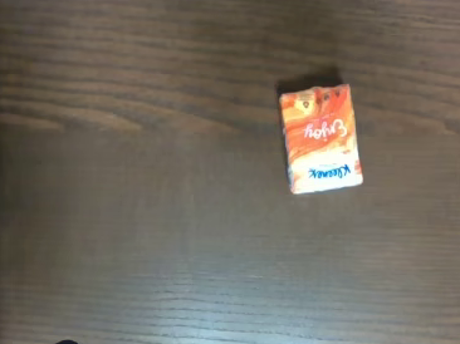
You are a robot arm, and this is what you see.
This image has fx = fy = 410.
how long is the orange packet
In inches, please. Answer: roughly 2.9 inches
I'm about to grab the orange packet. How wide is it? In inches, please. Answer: roughly 2.0 inches
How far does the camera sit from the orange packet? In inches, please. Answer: roughly 11.6 inches
